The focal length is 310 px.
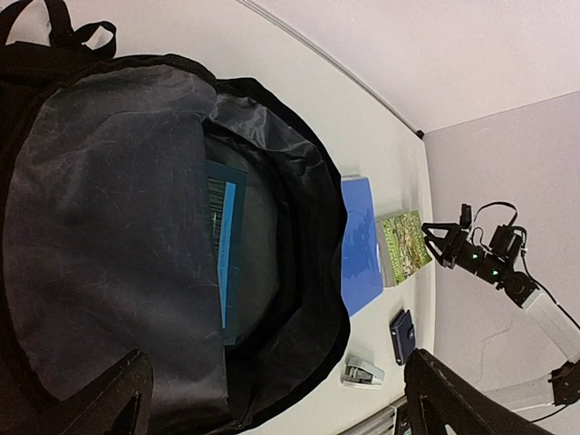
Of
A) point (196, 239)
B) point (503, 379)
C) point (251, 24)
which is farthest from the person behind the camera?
point (503, 379)

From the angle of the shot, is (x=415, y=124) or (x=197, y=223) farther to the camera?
(x=415, y=124)

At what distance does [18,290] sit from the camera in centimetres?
10.4

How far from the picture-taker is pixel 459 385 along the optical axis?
0.204 feet

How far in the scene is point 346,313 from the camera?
31.0 cm

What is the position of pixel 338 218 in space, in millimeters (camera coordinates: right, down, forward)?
(60, 7, 327)

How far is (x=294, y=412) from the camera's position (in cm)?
38.0

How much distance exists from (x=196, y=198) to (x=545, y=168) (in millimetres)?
876

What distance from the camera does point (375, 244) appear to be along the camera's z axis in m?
0.55

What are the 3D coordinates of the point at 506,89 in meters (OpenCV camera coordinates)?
(0.595, -0.326, 0.626)

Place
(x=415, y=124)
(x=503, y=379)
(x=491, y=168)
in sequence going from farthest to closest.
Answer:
(x=415, y=124) → (x=491, y=168) → (x=503, y=379)

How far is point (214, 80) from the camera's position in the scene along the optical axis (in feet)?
0.80

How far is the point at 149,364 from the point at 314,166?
0.915 feet

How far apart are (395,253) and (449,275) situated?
0.34 metres

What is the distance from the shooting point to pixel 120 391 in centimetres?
6.8

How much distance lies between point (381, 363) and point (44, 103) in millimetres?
646

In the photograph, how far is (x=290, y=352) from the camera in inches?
12.05

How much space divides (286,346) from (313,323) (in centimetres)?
3.9

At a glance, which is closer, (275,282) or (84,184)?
(84,184)

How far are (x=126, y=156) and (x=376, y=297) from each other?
513 mm

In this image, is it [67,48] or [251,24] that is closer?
[67,48]

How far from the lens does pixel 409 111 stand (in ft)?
2.66

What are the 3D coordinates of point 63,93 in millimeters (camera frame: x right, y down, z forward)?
(-129, -70, 142)
